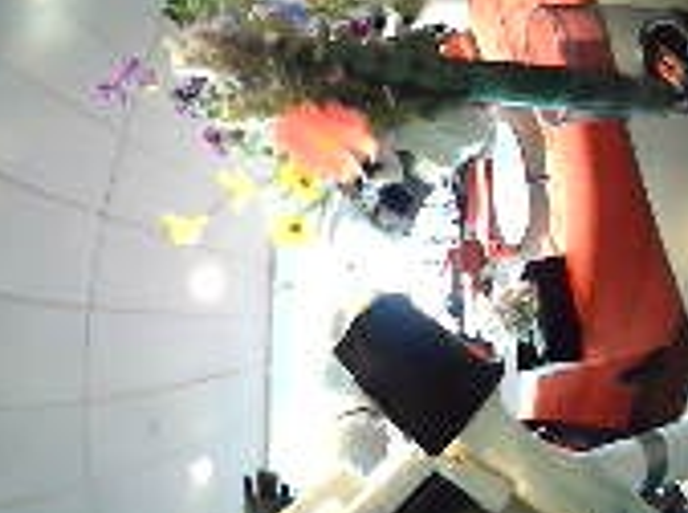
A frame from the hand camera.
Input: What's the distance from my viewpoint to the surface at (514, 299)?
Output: about 118.0 cm
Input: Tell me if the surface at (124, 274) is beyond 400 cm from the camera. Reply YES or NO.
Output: NO
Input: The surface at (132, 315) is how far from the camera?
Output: about 177.7 cm
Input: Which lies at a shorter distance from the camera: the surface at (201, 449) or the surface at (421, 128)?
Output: the surface at (421, 128)
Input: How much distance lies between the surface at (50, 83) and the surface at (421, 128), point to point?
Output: about 213.6 cm
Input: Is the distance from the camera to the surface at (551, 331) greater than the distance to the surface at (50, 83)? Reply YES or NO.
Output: NO
